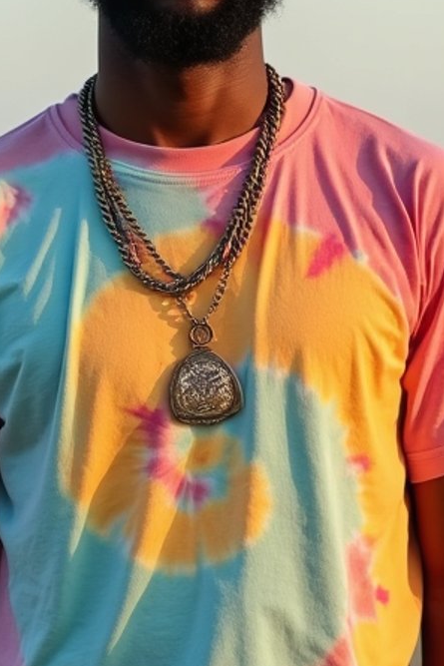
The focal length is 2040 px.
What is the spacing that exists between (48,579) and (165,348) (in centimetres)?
32

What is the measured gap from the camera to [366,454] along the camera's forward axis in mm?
2574

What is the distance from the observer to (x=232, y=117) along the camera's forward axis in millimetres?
2756

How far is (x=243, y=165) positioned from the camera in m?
2.71

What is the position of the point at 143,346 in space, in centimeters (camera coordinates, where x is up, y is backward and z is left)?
(-2, -258, 10)

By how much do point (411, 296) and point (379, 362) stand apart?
0.10 metres

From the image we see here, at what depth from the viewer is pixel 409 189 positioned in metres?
2.65

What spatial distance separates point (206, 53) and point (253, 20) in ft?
0.28

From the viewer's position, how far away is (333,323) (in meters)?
2.55

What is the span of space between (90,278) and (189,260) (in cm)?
13

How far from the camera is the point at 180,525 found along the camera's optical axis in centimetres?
252

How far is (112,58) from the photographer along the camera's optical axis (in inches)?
110

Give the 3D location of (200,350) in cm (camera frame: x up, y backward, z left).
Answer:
(-2, -257, 3)

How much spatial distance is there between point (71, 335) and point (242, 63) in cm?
47

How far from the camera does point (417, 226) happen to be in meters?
2.63

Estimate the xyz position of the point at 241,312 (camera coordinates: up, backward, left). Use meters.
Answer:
(0.03, -2.59, -0.03)

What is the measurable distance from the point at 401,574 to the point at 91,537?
410mm

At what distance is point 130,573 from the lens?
8.21ft
